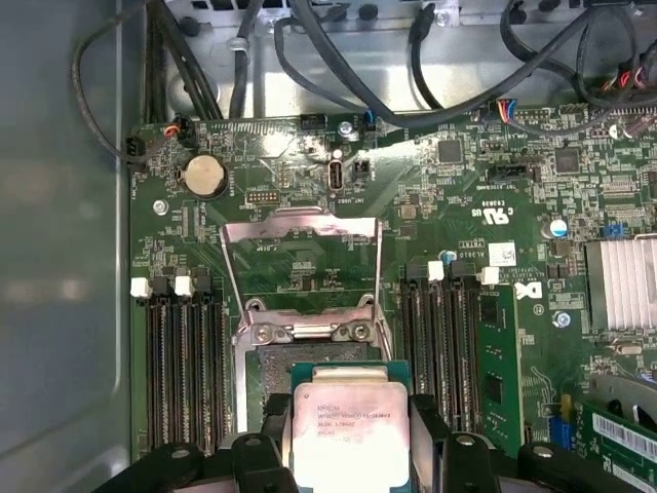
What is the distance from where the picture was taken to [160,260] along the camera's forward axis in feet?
0.665

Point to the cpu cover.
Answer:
(300, 216)

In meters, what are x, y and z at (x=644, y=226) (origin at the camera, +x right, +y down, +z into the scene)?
(0.158, -0.012, 0.200)

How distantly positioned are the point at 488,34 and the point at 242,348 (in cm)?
21.3

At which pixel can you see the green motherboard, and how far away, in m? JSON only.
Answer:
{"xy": [462, 196], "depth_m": 0.202}

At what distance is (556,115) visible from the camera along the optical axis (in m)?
0.204

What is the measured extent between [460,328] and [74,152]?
186 millimetres

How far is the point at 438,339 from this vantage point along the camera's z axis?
7.62 inches

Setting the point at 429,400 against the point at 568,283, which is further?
the point at 568,283

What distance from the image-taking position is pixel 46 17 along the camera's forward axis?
0.503 feet

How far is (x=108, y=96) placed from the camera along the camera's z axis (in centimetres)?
19.3

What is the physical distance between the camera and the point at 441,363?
0.633 feet

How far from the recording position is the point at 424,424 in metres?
0.129

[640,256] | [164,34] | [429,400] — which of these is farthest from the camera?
[164,34]

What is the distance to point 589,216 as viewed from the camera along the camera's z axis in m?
0.199

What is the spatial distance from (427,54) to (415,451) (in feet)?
0.642

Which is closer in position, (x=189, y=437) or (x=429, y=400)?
(x=429, y=400)

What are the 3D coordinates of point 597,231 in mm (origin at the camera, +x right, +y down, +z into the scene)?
(135, -10, 200)

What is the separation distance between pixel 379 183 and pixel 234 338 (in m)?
0.104
